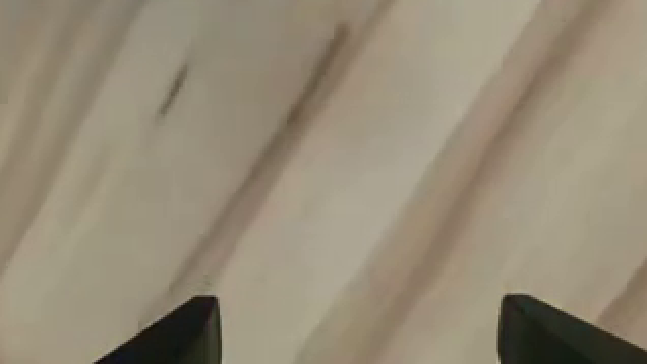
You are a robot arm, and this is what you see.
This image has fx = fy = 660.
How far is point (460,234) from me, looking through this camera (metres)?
0.250 m
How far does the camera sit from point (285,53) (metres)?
0.229 m
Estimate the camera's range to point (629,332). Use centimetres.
26.5 cm
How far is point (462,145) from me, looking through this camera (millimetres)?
241 mm
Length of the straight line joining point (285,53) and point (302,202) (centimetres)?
5.4 cm
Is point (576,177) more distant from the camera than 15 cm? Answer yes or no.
yes
